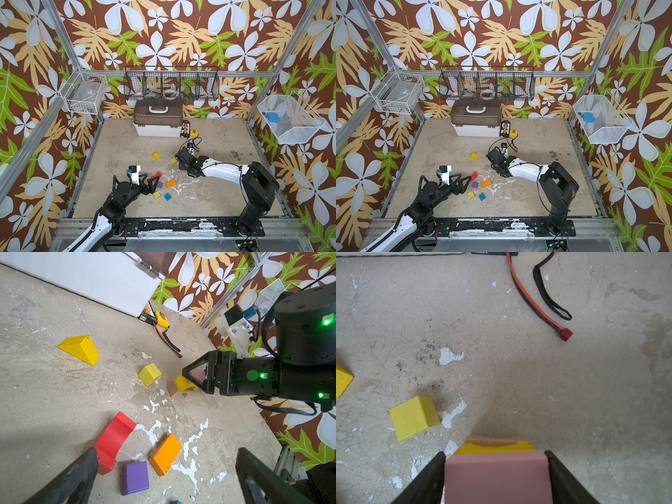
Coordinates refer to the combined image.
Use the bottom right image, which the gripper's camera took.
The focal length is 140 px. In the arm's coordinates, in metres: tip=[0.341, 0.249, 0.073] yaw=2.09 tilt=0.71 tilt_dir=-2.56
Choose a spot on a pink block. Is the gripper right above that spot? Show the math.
Pink block: pixel (497, 479)
Where the gripper would land: (492, 459)
Error right in the image ≈ 0.004 m
Error up in the image ≈ -0.006 m
Image right, in the arm's axes = (cos(yaw), sin(yaw)) = (cos(2.09), sin(2.09)) = (-0.496, 0.868)
Image up, in the arm's axes = (-sin(yaw), cos(yaw)) = (-0.868, -0.496)
Move = error right × image right + error up × image up = 0.004 × (-0.496, 0.868) + (-0.006) × (-0.868, -0.496) = (0.003, 0.006) m
New position = tip + move = (0.341, 0.249) + (0.003, 0.006) = (0.344, 0.255) m
Length of the move = √(0.003² + 0.006²) = 0.007 m
Lined up (within 0.02 m)? 0.007 < 0.02, so yes
